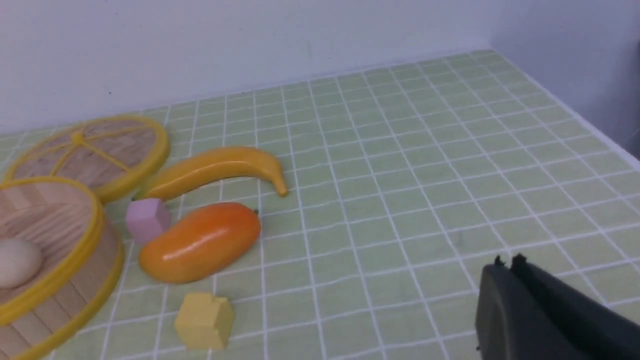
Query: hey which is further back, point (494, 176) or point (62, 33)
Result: Point (62, 33)
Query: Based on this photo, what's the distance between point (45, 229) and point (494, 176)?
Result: 51.0 centimeters
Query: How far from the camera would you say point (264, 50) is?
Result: 74.0 centimeters
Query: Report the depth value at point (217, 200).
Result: 55.4 centimeters
